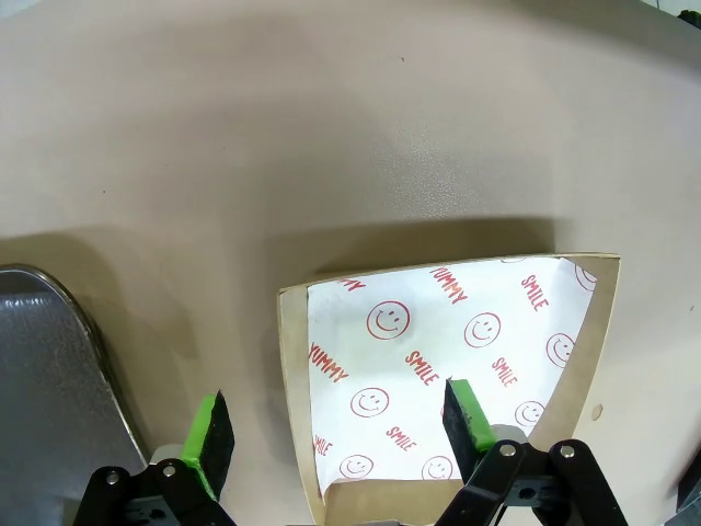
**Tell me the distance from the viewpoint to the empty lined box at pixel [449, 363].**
17.4 cm.

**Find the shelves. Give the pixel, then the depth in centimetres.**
I can't spot any shelves.

